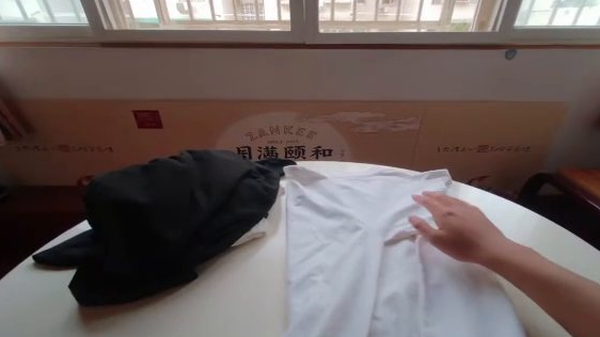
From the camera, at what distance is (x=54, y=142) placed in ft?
4.953

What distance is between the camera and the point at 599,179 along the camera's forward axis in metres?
1.254

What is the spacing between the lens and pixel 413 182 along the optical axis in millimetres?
652

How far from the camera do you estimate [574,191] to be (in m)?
1.172

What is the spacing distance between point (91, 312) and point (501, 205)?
2.152ft

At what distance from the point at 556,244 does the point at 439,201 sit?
0.208 meters

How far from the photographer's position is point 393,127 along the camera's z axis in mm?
1432

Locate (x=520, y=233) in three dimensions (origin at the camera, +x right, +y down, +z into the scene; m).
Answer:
(0.353, 0.138, 0.526)

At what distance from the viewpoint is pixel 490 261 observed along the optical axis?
0.365 metres

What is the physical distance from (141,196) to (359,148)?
3.908 feet

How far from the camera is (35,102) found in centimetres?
143.0

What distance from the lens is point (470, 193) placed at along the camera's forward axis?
0.647 metres

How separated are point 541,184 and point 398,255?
128.8cm

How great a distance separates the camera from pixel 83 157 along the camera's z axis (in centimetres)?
157.8

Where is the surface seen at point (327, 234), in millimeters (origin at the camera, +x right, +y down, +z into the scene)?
(42, 131, 505)

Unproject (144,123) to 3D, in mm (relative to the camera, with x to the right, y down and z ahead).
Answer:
(-649, -253, 1467)

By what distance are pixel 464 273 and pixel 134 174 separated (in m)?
0.449
